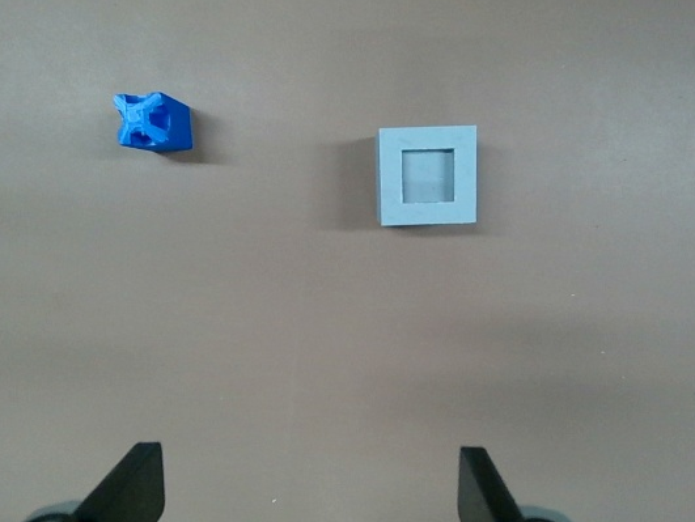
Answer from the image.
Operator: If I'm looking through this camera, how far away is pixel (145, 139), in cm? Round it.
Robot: 47 cm.
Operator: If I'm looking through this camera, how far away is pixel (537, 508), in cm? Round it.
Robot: 61 cm.
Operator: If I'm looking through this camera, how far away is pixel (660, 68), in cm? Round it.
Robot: 54 cm.
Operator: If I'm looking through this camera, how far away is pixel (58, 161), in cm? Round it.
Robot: 55 cm.
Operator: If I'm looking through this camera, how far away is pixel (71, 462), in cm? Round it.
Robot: 60 cm.
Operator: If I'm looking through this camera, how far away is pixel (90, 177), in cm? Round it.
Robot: 55 cm.
